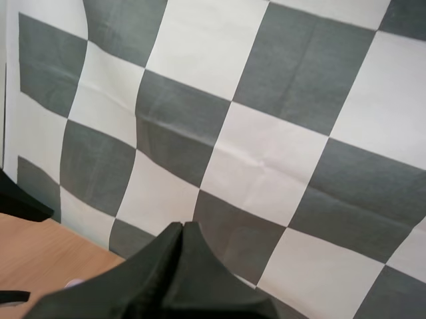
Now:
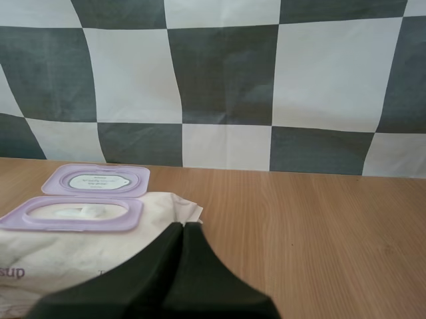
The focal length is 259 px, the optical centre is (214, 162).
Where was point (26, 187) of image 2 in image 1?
[34, 258]
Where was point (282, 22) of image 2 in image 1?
[291, 225]
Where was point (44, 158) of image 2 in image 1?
[59, 221]
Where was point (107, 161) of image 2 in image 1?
[109, 249]
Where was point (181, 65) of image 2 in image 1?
[201, 213]
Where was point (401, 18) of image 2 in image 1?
[384, 265]
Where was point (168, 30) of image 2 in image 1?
[201, 187]
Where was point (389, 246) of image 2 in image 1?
out of view
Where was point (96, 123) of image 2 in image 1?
[114, 218]
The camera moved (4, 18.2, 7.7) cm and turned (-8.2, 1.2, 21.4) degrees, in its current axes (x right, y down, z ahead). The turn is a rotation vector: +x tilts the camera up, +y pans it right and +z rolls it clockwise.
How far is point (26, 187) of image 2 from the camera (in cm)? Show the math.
Match in image 1: (34, 258)
Lens distortion: small
Without the rotation = (34, 258) rotated by (8.2, -1.2, -21.4) degrees = (76, 276)
Disparity in y = 276 - 187 = 89 px
Pixels from centre = 276 - 162 = 114 px
Depth = (focal length * move down - pixels from centre * move ahead) / disparity = (259 * 18.2 - 114 * 7.7) / 89 = (4713.8 - 877.8) / 89 = 3836 / 89 = 43.1 cm
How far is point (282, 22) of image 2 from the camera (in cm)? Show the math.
Match in image 1: (291, 225)
Lens distortion: small
Without the rotation = (291, 225) rotated by (8.2, -1.2, -21.4) degrees = (295, 157)
Disparity in y = 157 - 22 = 135 px
Pixels from centre = 157 - 162 = -5 px
Depth = (focal length * move down - pixels from centre * move ahead) / disparity = (259 * 18.2 - (-5) * 7.7) / 135 = (4713.8 - (-38.5)) / 135 = 4752.3 / 135 = 35.2 cm
